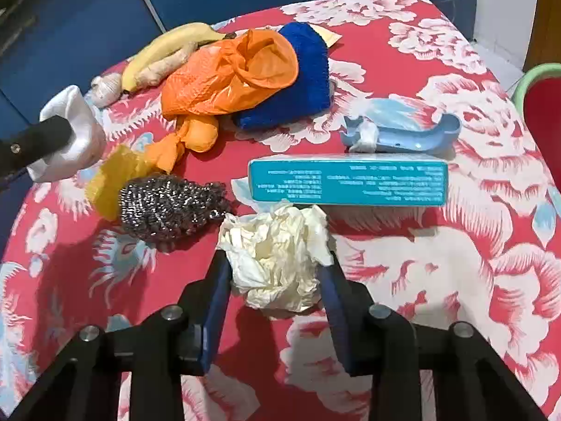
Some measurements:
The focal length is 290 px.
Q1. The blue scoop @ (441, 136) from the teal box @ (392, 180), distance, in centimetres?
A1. Roughly 6.4 centimetres in a straight line.

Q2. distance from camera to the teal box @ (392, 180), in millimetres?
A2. Roughly 111 millimetres.

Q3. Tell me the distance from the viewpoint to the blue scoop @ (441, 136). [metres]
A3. Approximately 0.145 metres.

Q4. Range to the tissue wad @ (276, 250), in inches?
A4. It's 4.5 inches away.

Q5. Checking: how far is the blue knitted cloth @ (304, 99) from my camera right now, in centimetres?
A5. The camera is 19.4 centimetres from the blue knitted cloth @ (304, 99).

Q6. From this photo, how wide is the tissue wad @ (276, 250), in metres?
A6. Something like 0.040 metres.

